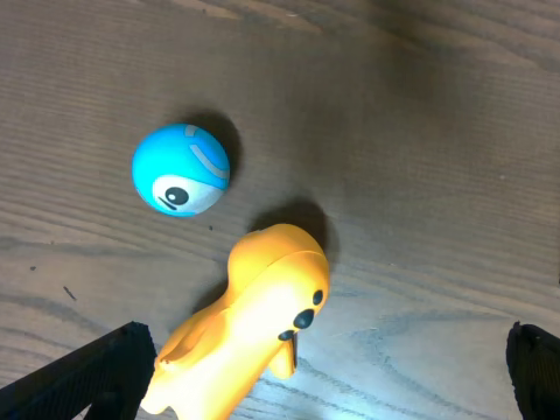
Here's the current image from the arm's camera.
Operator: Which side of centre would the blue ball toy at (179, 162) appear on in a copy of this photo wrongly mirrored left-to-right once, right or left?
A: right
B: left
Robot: A
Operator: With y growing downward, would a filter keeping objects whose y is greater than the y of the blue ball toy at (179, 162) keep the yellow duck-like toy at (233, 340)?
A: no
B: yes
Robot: B
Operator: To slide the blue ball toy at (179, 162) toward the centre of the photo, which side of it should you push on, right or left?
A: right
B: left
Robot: B
